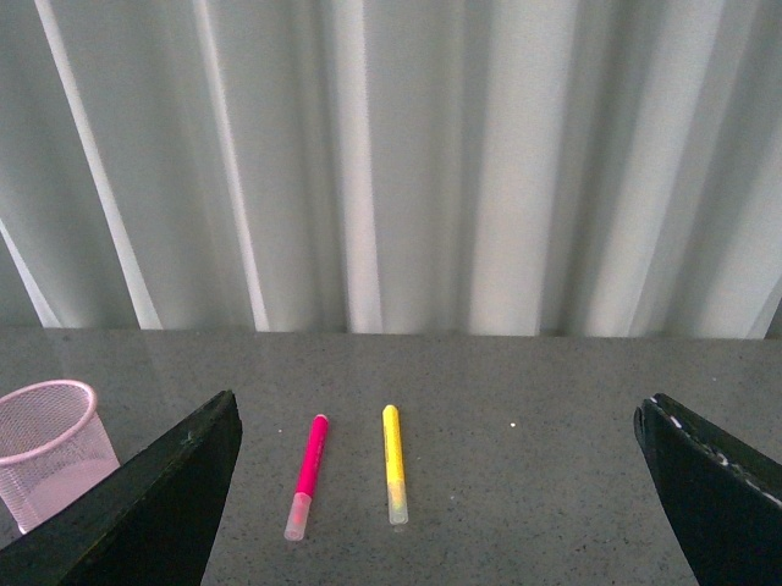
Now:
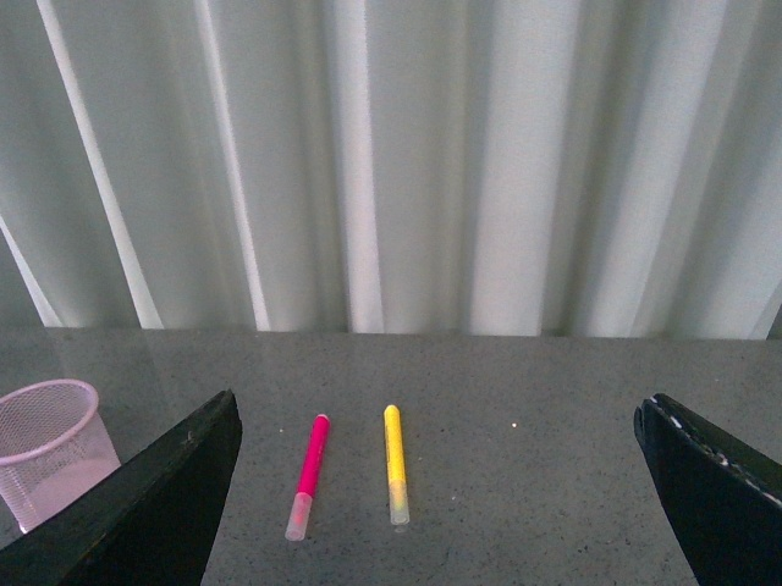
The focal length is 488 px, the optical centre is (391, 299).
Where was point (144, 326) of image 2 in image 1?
[143, 327]
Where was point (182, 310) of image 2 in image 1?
[181, 311]
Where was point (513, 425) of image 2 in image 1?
[512, 425]
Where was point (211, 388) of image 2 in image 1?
[210, 389]
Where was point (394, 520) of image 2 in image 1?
[392, 520]
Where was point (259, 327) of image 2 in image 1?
[258, 328]
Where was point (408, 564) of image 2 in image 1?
[407, 564]
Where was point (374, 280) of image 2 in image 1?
[373, 280]
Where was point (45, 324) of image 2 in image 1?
[44, 324]
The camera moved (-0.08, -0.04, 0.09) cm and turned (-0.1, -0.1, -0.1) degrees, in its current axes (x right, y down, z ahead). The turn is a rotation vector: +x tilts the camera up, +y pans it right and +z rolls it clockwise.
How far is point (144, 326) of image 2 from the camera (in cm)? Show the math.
Same point in image 1: (143, 327)
Lens distortion: small
Without the rotation = (143, 327) rotated by (0.1, 0.1, 0.1) degrees = (144, 326)
Disparity in x = 144 − 144 = 0 px, too small to triangulate
Depth ≈ 67.3 cm
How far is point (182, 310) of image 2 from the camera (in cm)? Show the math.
Same point in image 1: (181, 311)
Lens distortion: small
Without the rotation = (181, 311) rotated by (0.1, 0.1, 0.1) degrees = (182, 310)
Disparity in x = 182 − 182 = 0 px, too small to triangulate
Depth ≈ 67.7 cm
